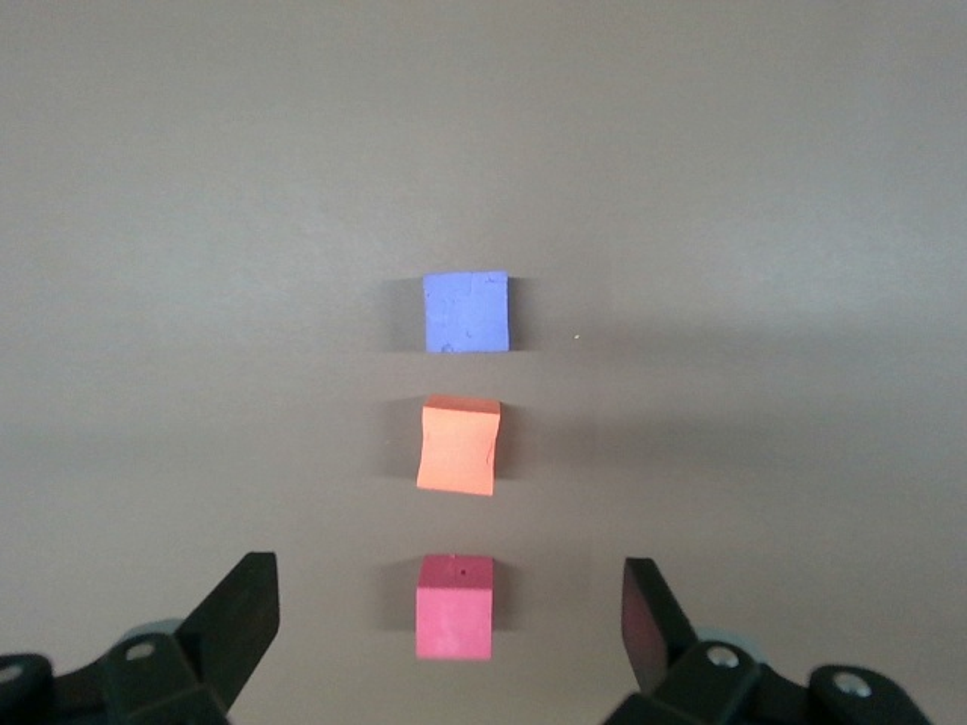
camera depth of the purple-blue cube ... 43.0 cm
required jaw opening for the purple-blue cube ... 6.1 cm
